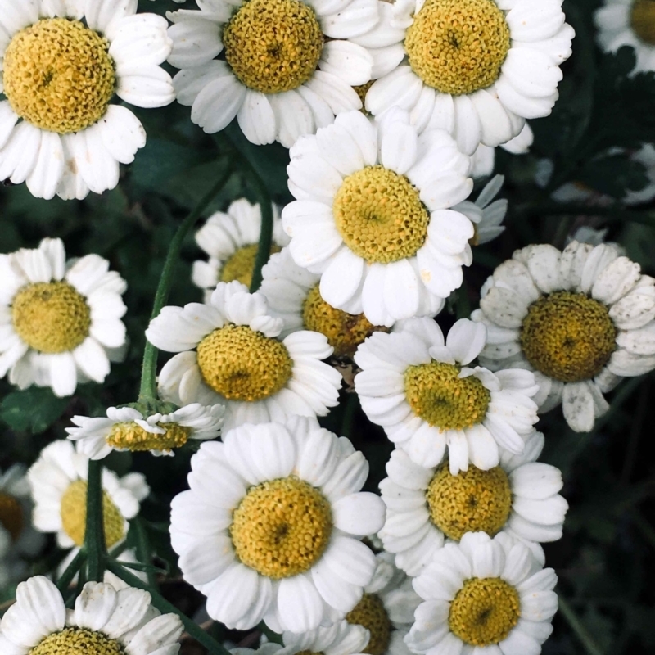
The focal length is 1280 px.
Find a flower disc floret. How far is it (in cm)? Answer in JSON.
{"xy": [282, 527], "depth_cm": 12.7}
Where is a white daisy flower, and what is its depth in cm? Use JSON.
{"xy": [380, 216], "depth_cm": 12.7}
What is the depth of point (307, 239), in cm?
12.9
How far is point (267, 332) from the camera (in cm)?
13.3
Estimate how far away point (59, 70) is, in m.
0.13
